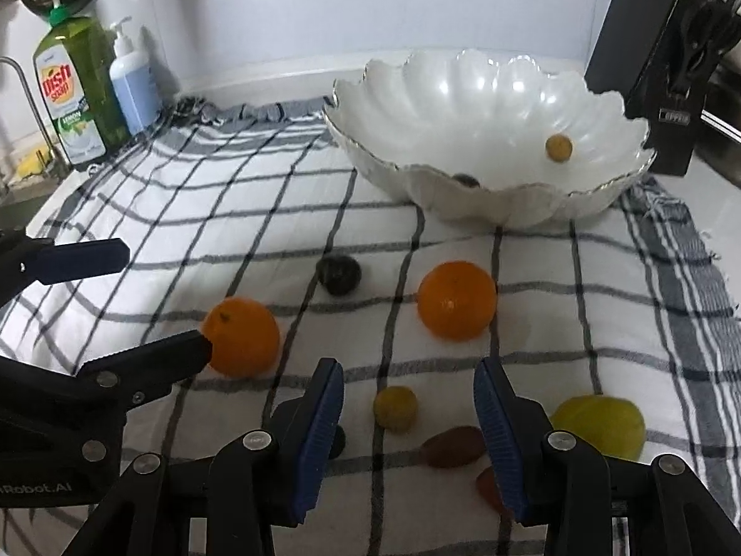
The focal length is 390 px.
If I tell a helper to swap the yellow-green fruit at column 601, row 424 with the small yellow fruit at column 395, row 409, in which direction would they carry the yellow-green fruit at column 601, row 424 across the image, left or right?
left
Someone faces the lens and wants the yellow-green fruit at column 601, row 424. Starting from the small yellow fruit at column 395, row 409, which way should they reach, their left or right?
left
